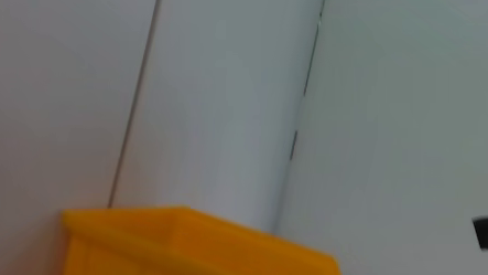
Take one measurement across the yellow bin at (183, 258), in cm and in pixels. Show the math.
Real size ≈ 21.9 cm
Opposite edges: (66, 261), (334, 261)
Apparent size = 334 − 66 = 268 px
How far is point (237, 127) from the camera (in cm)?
79.8
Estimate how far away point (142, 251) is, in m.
0.504
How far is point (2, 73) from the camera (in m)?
0.478
